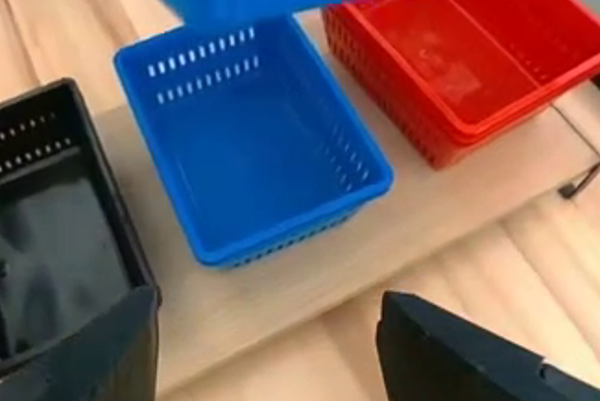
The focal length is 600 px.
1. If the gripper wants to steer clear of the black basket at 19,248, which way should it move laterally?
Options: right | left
right
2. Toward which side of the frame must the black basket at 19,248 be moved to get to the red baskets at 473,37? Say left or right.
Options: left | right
right
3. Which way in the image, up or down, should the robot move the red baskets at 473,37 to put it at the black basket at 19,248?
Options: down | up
down
